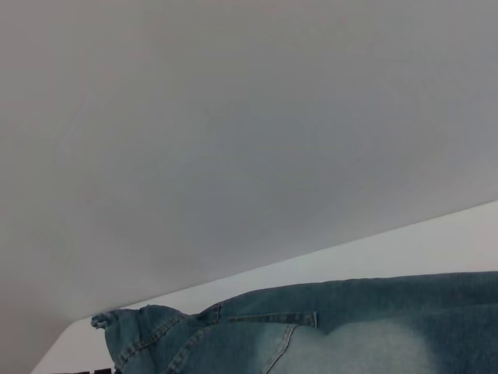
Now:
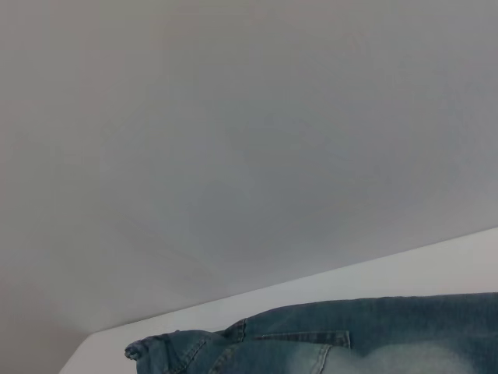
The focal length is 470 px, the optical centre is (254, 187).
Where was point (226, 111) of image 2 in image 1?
[200, 100]
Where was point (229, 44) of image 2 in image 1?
[202, 35]
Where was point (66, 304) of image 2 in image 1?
[47, 290]
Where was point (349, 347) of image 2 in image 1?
[315, 327]
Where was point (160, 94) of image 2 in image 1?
[136, 83]
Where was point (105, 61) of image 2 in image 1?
[82, 49]
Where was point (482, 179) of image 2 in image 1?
[441, 167]
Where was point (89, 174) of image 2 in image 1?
[67, 161]
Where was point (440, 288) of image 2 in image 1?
[400, 270]
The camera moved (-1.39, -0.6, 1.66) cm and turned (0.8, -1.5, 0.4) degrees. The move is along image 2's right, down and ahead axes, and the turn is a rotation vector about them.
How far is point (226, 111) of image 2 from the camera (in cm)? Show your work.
Same point in image 1: (200, 100)
Lens distortion: small
Corrected for the turn = (200, 100) rotated by (-0.8, 1.5, -0.4) degrees = (212, 107)
Shift in x = 212 − 226 = -14 px
Pixels from centre = 212 − 254 = -42 px
Depth = (focal length × move right − pixels from centre × move ahead) / shift = (470 × (-1.39) − (-42) × 1.66) / (-14) = (-653.3 − (-69.72)) / (-14) = -583.58 / (-14) = 41.7 cm
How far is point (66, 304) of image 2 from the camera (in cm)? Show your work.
Same point in image 1: (47, 290)
Lens distortion: small
Corrected for the turn = (47, 290) rotated by (-0.8, 1.5, -0.4) degrees = (62, 297)
Shift in y = 297 − 304 = -7 px, too small to triangulate
Estimated depth ≈ 72.2 cm
